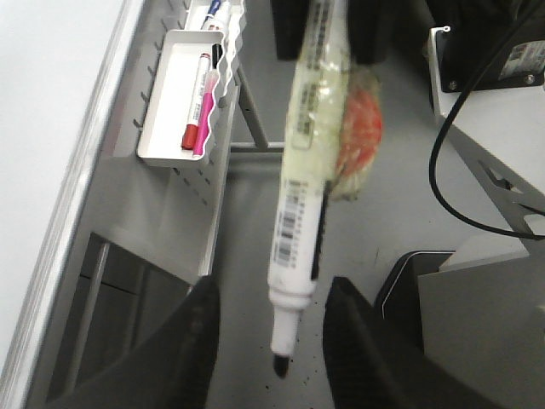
Along where the gripper points, the separation between its tips and the marker at column 192, row 129 is 41.6 cm.
To bring the tool in line with the marker at column 192, row 129, nudge it left.
